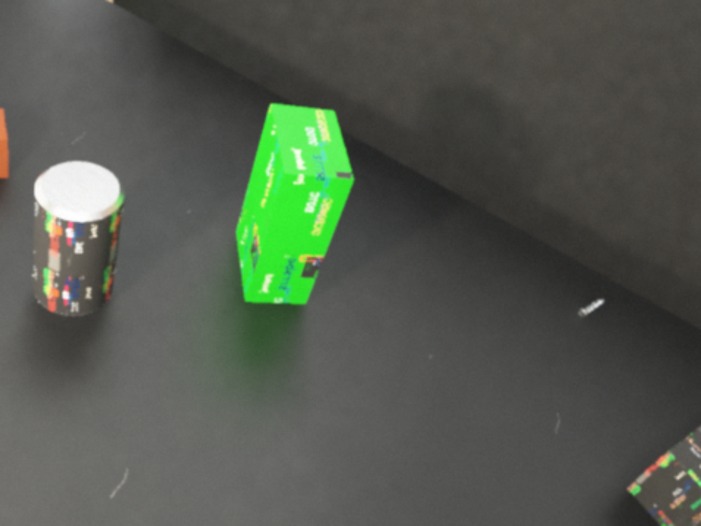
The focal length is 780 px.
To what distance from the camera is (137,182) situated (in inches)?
31.12

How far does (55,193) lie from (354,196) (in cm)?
37.1

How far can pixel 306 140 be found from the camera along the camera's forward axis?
65.1 centimetres

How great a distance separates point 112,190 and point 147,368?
152 millimetres

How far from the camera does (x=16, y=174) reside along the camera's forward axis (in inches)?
29.56

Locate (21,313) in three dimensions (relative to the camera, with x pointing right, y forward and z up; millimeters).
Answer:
(-275, 647, -42)

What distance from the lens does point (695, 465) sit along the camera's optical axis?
66.1cm

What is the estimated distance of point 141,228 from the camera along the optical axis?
2.462 ft

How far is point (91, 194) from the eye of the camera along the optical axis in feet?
1.946

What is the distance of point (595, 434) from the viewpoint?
2.433 ft

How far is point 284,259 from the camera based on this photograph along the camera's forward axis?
0.692 m

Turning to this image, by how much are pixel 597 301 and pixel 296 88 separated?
585 mm

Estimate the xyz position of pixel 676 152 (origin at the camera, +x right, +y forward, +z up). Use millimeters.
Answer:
(414, 1001, 141)

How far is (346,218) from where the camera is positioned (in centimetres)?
84.6

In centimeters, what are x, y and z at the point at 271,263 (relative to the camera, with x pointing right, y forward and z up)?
(-7.1, 69.3, 0.0)
